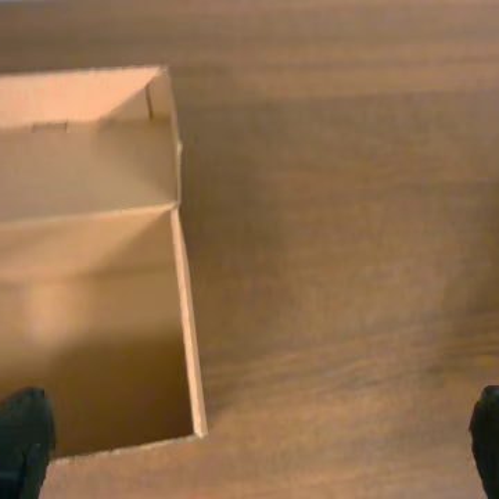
To be in line with the box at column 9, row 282, the fingertips should slide 7.9 in to the left.
The remaining forward travel before the fingers are even with the box is 9.1 in.
